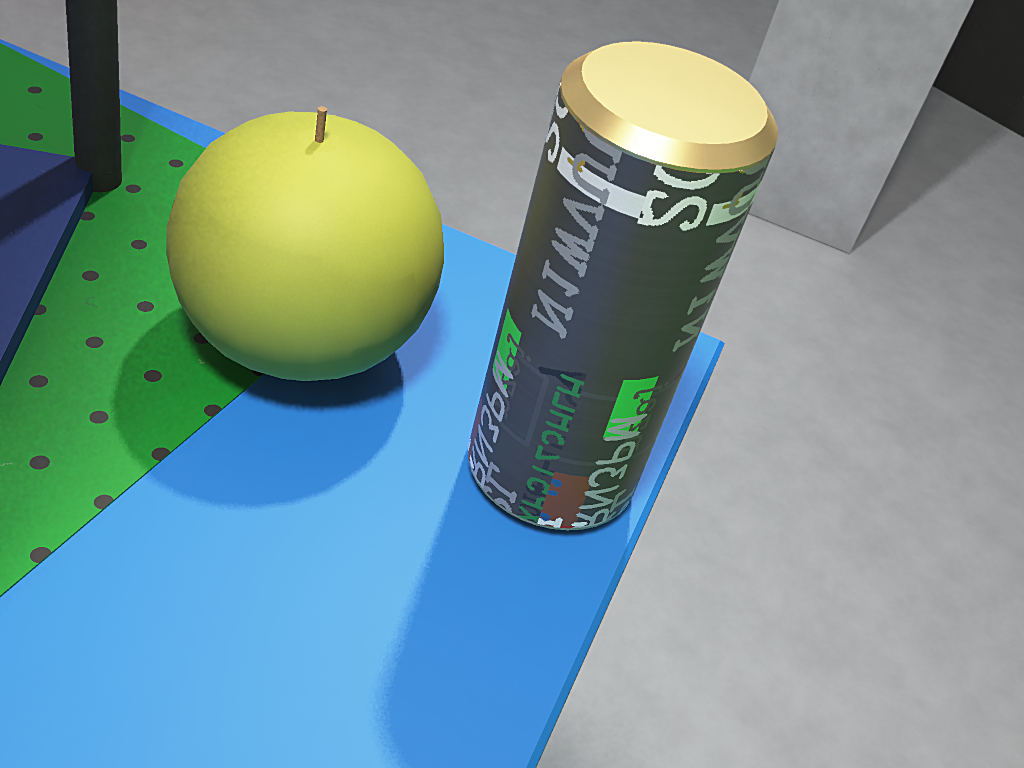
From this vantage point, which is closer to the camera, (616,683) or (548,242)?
(548,242)

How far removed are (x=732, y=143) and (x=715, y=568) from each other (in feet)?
4.357

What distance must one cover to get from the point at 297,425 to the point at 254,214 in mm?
70

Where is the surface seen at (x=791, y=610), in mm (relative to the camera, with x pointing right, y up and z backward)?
(357, -290, -1516)

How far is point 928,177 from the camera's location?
95.40 inches

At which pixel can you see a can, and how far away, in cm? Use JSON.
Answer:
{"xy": [614, 276], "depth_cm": 28.3}

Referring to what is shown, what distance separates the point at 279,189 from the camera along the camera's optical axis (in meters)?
0.323

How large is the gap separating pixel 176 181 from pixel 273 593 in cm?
18.7

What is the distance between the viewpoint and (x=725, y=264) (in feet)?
0.969

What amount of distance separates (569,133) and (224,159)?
0.365 feet

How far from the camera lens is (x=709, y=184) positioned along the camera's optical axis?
266 mm

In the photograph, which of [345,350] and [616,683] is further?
[616,683]

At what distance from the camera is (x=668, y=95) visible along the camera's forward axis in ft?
0.903

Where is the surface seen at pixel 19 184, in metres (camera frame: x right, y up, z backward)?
(-0.167, 0.068, -0.403)

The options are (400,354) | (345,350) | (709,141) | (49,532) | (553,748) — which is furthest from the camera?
(553,748)

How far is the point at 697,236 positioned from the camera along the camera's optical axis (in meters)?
0.276

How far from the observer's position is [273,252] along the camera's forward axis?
0.321 metres

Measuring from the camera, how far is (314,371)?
1.132ft
